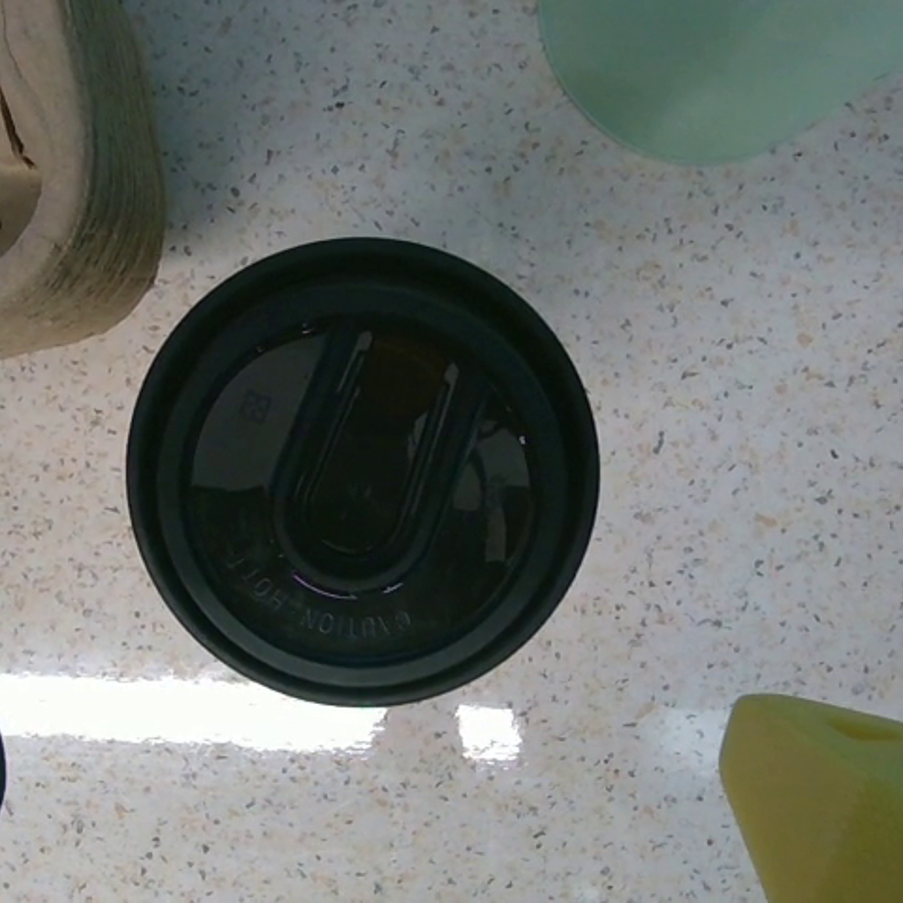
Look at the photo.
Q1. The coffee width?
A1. It's about 8.6cm across.

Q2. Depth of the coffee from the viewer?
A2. Around 12.6cm.

